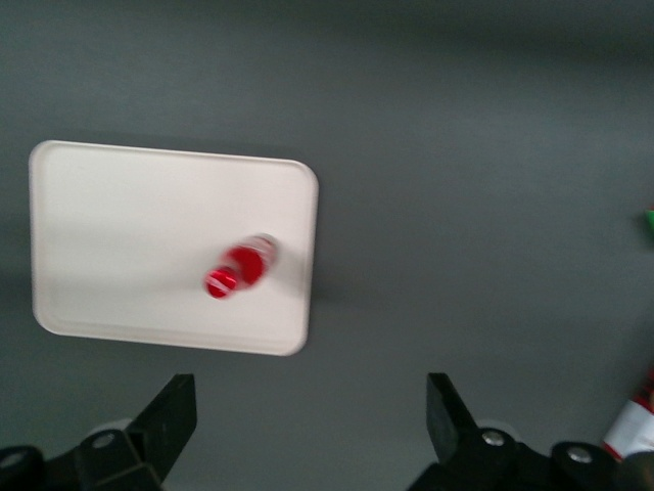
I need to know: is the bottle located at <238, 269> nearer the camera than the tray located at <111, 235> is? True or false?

true

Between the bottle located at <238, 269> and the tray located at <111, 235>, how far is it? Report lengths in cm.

Straight line: 25.3 cm.

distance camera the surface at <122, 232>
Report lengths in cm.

Its depth is about 53.3 cm.

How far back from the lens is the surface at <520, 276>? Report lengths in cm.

Around 54.0 cm.

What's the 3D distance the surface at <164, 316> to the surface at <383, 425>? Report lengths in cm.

They're about 35.1 cm apart.

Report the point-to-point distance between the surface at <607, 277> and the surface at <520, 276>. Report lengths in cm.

Approximately 12.1 cm.

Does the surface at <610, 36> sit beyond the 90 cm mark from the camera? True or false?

false

